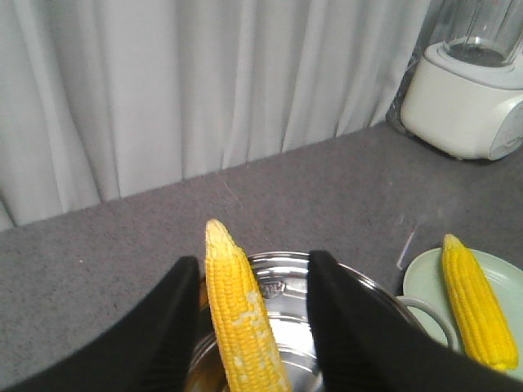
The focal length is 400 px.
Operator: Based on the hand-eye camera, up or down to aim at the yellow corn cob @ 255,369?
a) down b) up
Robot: a)
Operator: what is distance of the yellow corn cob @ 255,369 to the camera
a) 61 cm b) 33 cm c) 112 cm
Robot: b)
